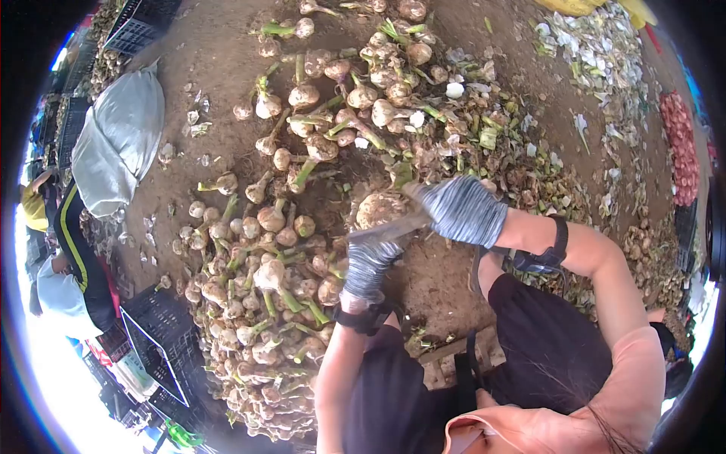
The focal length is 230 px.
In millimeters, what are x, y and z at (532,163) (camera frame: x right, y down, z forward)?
(384, -161, 441)

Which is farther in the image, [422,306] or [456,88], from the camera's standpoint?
[422,306]

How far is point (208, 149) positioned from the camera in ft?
1.670

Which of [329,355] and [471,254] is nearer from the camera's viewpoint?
[329,355]

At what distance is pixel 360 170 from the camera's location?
502 millimetres

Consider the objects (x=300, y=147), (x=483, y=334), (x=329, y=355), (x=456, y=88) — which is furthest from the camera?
(x=483, y=334)

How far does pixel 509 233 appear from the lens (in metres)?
0.257

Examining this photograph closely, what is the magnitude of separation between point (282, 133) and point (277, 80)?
0.146m

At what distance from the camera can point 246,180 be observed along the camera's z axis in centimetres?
52.6

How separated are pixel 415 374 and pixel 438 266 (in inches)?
11.67

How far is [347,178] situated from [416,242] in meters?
0.213

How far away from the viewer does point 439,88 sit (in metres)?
0.438

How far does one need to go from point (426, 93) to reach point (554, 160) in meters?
0.415

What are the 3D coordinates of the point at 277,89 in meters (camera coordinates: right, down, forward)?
(-0.230, -0.346, 0.461)

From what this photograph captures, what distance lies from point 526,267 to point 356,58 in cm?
53.6

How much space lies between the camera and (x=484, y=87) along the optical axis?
0.399 metres

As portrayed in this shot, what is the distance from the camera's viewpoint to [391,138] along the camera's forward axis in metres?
0.470

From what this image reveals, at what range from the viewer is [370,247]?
30.6 cm

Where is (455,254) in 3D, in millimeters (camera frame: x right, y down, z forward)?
(204, 57, 537)

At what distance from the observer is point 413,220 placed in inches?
11.20

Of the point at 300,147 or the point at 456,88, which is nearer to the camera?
the point at 456,88

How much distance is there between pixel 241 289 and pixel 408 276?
0.397 metres

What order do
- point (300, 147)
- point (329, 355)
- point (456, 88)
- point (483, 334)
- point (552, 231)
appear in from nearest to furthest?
1. point (552, 231)
2. point (329, 355)
3. point (456, 88)
4. point (300, 147)
5. point (483, 334)
